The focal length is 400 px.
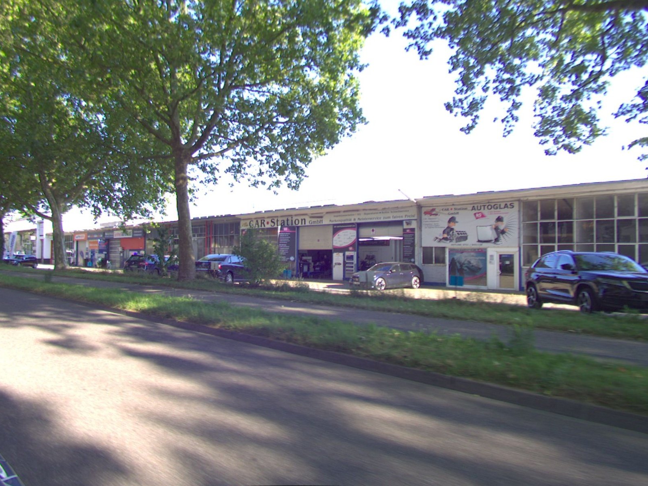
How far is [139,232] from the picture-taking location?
4700 centimetres

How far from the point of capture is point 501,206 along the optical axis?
23006 millimetres

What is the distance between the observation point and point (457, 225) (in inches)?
961

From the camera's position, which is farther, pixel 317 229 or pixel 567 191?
pixel 317 229

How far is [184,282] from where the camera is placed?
14.5 meters

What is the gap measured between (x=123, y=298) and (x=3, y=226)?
3485 cm

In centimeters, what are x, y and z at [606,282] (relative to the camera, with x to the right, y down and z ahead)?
(611, 83, 920)

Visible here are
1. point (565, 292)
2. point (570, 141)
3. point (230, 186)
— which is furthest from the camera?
point (230, 186)

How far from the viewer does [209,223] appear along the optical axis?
38.4 metres

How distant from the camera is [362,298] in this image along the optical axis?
9964 mm

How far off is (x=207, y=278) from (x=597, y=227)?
82.9ft

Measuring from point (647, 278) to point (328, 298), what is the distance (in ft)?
22.3

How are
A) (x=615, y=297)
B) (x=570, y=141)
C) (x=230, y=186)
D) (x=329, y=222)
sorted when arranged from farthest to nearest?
1. (x=329, y=222)
2. (x=230, y=186)
3. (x=570, y=141)
4. (x=615, y=297)

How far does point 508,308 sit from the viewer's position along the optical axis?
818 centimetres

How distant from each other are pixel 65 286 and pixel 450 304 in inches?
463

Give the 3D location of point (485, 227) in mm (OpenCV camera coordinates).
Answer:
(9074, -835, 23458)

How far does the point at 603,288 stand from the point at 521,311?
8.53 ft

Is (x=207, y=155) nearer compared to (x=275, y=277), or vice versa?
(x=275, y=277)

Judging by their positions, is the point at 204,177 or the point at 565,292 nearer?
the point at 565,292

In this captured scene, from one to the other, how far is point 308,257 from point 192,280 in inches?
827

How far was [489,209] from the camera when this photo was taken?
76.6 feet

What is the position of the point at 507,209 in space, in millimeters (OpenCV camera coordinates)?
(9969, -1805, 22781)

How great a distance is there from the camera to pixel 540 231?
861 inches
